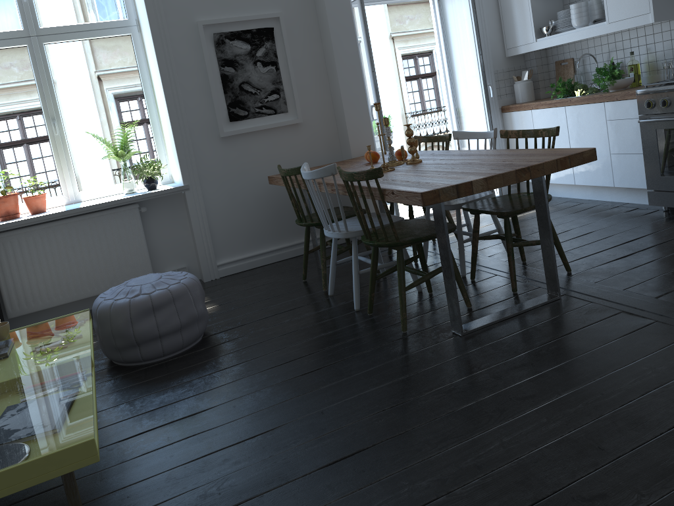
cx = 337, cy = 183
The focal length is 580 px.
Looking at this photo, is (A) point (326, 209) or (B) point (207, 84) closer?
(A) point (326, 209)

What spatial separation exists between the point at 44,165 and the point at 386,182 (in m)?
2.93

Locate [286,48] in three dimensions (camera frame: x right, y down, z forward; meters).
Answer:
(-0.40, -1.09, 4.66)

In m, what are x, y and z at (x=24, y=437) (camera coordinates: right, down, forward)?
(-4.52, 3.65, 8.36)

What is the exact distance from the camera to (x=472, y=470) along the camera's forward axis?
172cm

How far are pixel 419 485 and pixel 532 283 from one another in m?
1.73

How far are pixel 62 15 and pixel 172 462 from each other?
12.0 ft

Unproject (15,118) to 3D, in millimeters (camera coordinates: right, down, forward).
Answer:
(-2425, -494, 4371)

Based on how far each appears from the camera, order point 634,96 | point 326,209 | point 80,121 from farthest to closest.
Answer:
point 80,121
point 634,96
point 326,209

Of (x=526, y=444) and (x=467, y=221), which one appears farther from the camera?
(x=467, y=221)

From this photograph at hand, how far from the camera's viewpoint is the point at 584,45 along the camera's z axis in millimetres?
5167

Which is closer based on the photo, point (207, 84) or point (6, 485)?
point (6, 485)

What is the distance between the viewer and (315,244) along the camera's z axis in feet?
13.9

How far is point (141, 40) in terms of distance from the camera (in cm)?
470

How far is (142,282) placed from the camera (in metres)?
3.19

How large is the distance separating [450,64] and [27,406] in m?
13.7

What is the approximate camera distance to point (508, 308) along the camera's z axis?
2863 mm

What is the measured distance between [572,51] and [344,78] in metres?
2.21

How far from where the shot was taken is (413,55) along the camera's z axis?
14795 millimetres

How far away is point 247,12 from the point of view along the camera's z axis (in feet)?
14.9

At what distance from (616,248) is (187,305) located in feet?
8.39

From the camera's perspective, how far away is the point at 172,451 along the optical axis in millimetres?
2133

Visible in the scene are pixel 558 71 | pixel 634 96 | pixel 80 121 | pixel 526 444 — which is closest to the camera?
pixel 526 444
